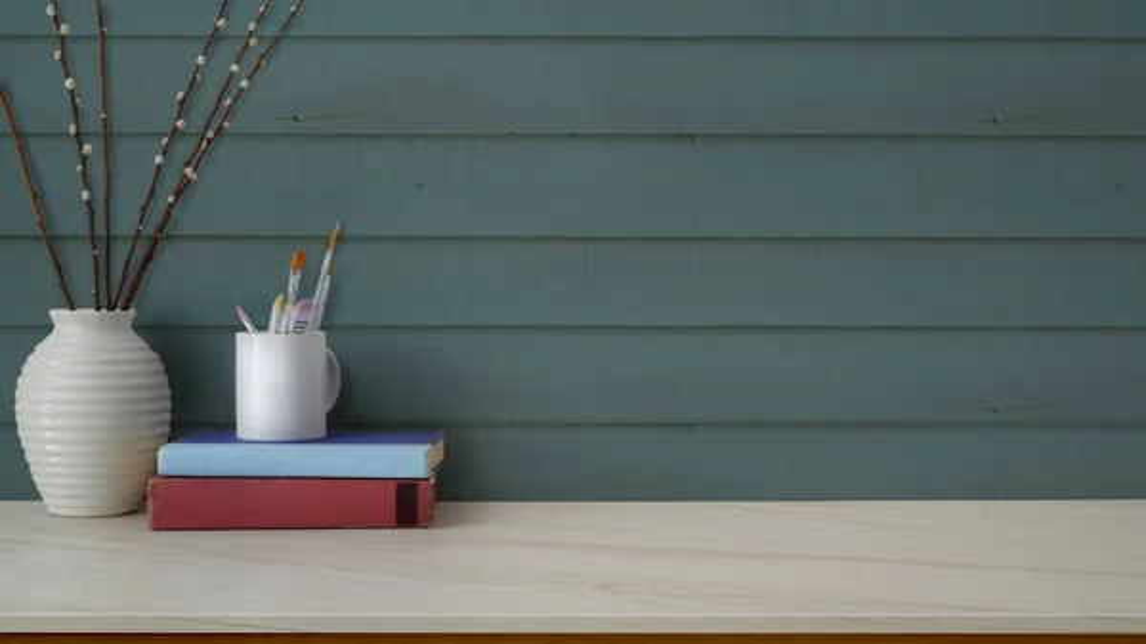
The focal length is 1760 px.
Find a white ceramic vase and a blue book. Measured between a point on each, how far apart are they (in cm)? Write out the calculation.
White ceramic vase: pixel (92, 413), depth ~ 154.0 cm
Blue book: pixel (304, 457), depth ~ 149.6 cm
Gap across the image ~ 19.5 cm
Depth gap = 154.0 - 149.6 = 4.4 cm
Total distance = sqrt(gap across the image**2 + depth gap**2) = sqrt(19.5**2 + 4.4**2) = 20.0 cm
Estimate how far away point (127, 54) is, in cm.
166.1
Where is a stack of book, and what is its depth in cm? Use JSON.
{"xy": [297, 480], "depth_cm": 149.3}
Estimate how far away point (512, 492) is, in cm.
168.6
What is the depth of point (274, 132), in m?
1.665
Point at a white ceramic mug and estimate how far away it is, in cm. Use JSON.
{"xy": [283, 385], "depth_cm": 155.3}
